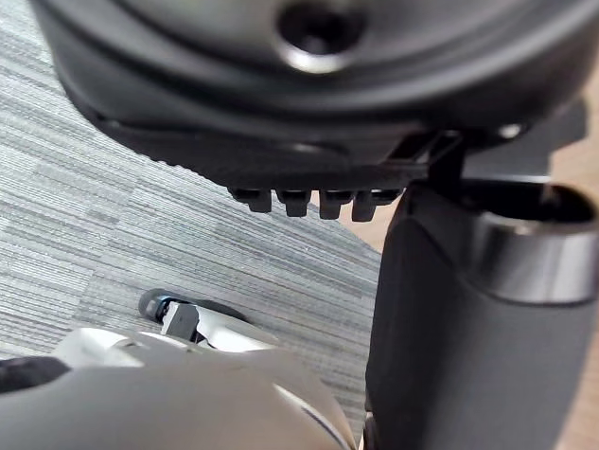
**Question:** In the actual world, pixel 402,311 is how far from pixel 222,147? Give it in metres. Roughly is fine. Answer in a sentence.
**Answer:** It comes to 0.05 m.

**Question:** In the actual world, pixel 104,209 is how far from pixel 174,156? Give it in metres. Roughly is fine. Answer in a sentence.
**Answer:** It comes to 0.57 m.

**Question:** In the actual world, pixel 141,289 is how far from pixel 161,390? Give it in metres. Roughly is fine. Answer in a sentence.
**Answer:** It comes to 0.52 m.

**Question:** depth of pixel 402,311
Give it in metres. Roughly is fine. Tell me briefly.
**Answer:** Roughly 0.06 m from the viewpoint.

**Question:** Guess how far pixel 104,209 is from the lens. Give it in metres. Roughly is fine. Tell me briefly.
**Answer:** Roughly 0.53 m from the viewpoint.

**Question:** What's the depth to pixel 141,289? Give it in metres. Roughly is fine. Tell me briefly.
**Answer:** Estimated at 0.53 m.

